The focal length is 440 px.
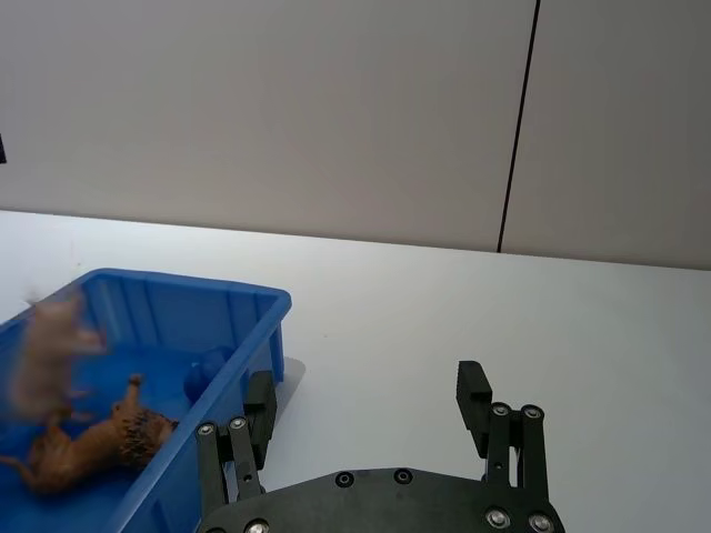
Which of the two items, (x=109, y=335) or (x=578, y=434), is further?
(x=109, y=335)

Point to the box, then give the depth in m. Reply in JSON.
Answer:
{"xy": [262, 322], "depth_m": 0.302}

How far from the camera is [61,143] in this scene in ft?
2.034

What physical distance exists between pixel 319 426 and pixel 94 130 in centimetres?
53.5

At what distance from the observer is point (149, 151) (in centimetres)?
60.2

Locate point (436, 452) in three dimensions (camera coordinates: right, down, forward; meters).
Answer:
(0.056, 0.126, 0.295)

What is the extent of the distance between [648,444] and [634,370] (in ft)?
0.276

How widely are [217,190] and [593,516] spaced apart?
0.550 meters

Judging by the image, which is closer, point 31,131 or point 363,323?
point 363,323

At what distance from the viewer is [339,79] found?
20.18 inches

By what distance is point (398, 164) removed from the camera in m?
0.546

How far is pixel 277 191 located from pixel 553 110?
1.158 ft

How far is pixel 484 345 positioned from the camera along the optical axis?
1.306 feet

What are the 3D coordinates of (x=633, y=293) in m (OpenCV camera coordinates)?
(0.309, 0.029, 0.480)

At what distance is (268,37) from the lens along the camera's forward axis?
1.660 feet

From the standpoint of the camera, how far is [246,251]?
570mm

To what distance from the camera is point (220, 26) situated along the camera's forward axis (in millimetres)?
510
